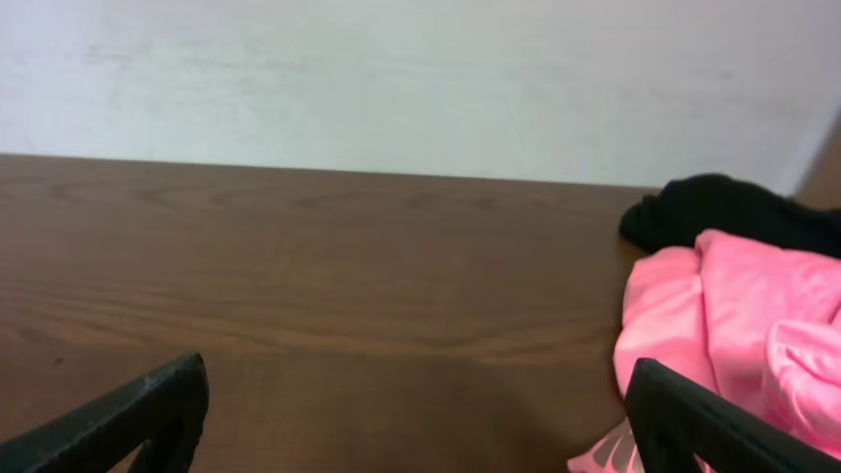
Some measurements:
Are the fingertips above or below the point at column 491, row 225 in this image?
Below
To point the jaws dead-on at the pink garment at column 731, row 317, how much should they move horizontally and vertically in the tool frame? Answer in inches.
8.4 inches right and 3.9 inches down
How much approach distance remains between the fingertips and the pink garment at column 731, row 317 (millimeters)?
Approximately 169 millimeters
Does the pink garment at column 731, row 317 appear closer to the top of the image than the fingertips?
Yes
